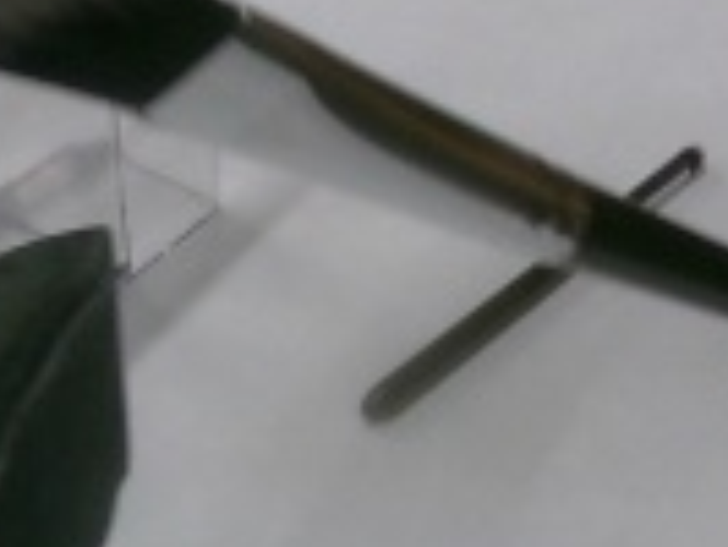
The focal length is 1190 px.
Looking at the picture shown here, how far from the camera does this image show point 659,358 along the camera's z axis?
12.06 inches

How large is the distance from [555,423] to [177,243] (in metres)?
0.115

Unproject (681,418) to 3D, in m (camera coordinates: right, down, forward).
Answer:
(0.078, 0.035, 0.292)

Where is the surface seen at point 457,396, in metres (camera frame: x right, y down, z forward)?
(0.023, 0.030, 0.293)

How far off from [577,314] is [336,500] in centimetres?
9.1

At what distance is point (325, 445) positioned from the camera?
278 mm

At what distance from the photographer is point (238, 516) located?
26.2cm

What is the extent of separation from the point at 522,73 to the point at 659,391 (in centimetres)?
15.0

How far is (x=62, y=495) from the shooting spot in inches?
3.25

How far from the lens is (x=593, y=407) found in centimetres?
29.2

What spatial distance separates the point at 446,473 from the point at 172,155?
0.108m

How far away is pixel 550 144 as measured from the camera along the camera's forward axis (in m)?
0.378

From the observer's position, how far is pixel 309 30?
1.394ft

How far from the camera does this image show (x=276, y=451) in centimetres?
27.6

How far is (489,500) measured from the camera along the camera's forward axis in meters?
0.269

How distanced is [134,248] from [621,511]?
0.139 metres

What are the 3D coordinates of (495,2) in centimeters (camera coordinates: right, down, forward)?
(5.0, -10.3, 44.7)
